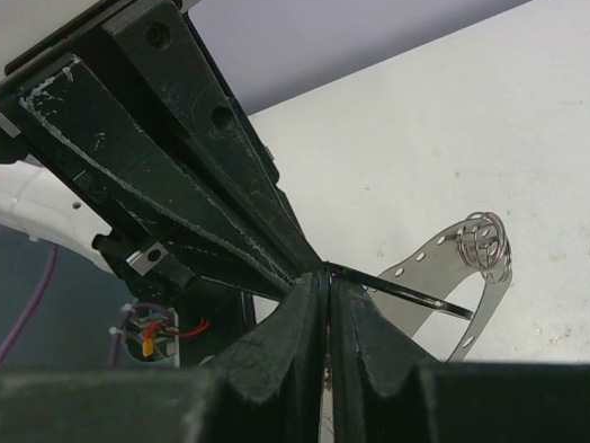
> At what distance from the camera does the surface at x=448, y=145 appear? No need to be exact. Use a full sentence.
The camera is separated from the surface at x=448, y=145 by 53 cm.
> The surface at x=371, y=115 closer than the surface at x=168, y=183? True or false?
False
> How far does the camera sit from the surface at x=466, y=182? No need to be exact. Use a full sentence.
The distance between the camera and the surface at x=466, y=182 comes out to 49 cm.
